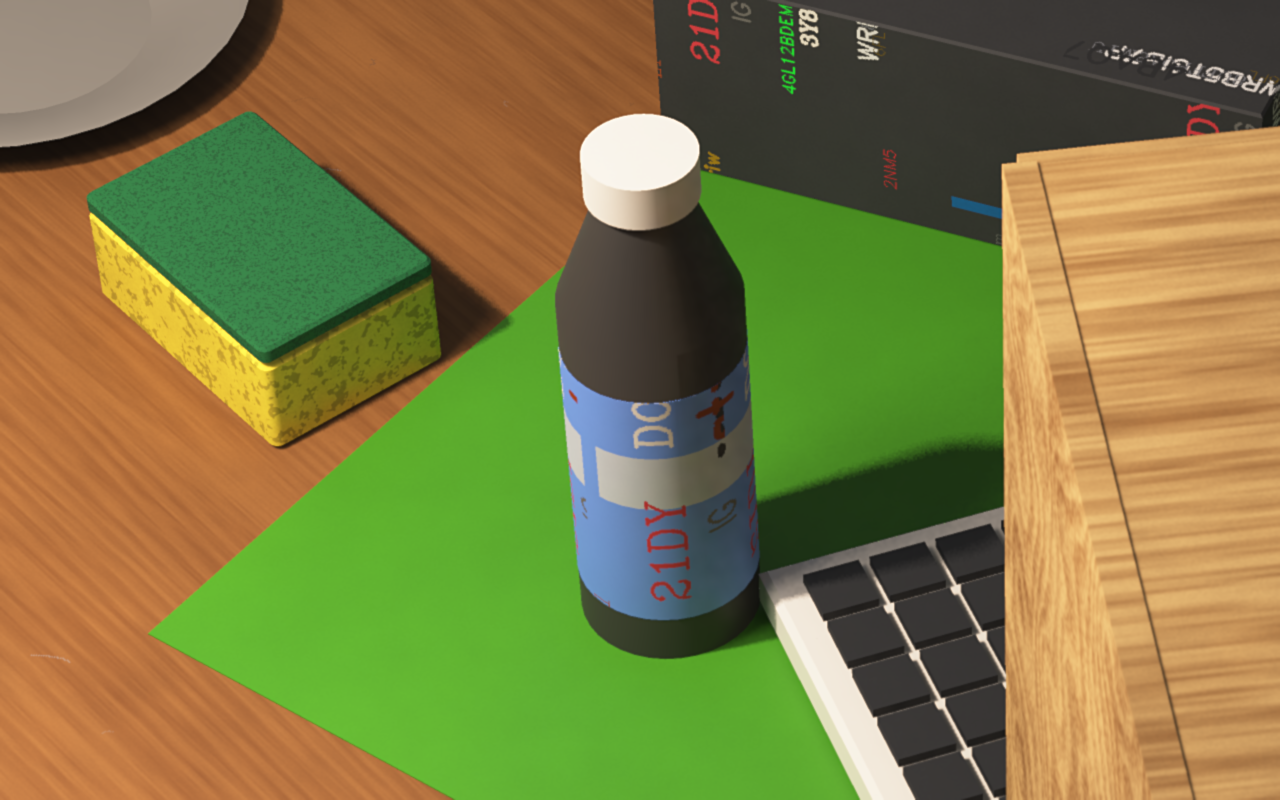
How far back from the lens is the bottle at (x=657, y=401)? No need to be exact. -> 127cm
distance from camera to the sponge at (x=265, y=277)? No need to be exact. -> 140cm
camera to the point at (x=877, y=294) distance pls
No need to be exact. -> 144cm
